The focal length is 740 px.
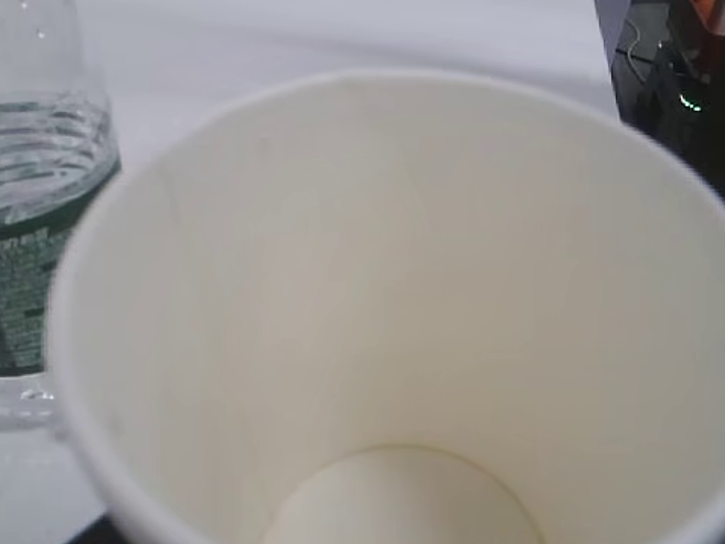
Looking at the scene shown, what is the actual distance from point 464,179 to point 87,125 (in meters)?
0.124

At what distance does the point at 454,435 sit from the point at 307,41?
0.371 meters

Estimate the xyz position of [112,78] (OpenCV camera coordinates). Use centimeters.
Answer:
(-13.4, -10.4, 41.1)

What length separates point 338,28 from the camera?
0.485 metres

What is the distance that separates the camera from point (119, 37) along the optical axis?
0.451 m

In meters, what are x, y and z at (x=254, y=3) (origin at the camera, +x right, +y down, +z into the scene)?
(-0.072, -0.179, 0.507)

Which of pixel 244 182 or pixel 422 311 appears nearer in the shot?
pixel 244 182

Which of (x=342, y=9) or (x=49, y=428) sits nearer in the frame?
(x=49, y=428)

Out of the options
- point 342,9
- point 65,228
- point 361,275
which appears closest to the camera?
point 361,275

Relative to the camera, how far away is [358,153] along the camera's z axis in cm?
10.3

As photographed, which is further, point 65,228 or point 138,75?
point 138,75

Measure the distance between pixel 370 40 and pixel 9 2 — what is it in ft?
1.076

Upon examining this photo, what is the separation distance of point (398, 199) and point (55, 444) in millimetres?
165

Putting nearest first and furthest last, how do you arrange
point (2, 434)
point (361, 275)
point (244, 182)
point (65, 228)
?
point (244, 182) < point (361, 275) < point (65, 228) < point (2, 434)

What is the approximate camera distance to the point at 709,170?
1380 millimetres

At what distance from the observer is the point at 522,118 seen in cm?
9.7

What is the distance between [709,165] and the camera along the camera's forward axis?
4.531ft

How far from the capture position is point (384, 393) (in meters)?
0.137

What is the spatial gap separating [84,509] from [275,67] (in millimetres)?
290

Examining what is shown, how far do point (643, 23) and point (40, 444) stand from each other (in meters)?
2.512

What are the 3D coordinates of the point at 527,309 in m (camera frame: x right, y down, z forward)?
(0.025, 0.006, 0.114)

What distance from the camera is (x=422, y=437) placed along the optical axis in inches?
5.71

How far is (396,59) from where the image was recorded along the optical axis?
1.488ft
